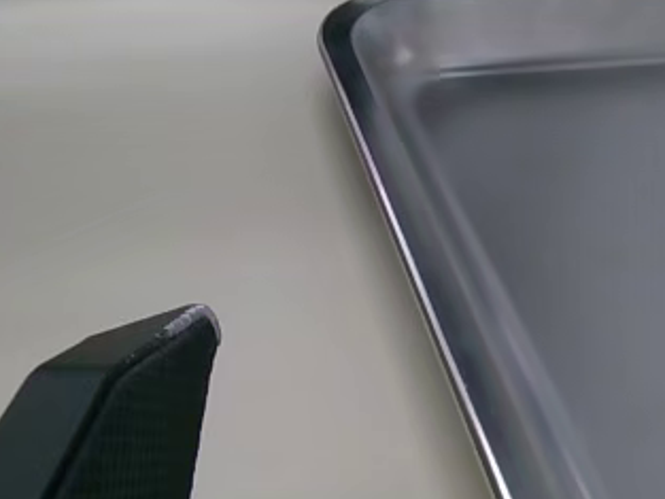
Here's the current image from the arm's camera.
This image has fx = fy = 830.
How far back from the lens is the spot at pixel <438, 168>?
26.2 cm
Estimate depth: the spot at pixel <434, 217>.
20.6 cm
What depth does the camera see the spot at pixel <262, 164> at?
27.2 cm
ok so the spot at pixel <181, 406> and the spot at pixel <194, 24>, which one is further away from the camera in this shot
The spot at pixel <194, 24>
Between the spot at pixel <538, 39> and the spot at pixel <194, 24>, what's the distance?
13.8 cm
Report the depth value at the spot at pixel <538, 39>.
32.3 cm
